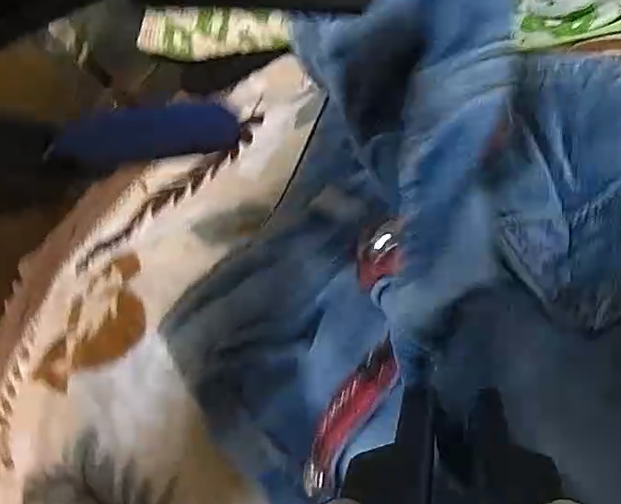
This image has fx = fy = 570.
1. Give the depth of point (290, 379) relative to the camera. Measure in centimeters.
20.7 cm
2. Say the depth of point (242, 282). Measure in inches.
9.7 in
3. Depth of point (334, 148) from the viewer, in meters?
0.269 m
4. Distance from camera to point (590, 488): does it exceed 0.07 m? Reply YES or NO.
YES
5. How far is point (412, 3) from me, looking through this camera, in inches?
5.1 in
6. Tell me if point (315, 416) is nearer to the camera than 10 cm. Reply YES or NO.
NO
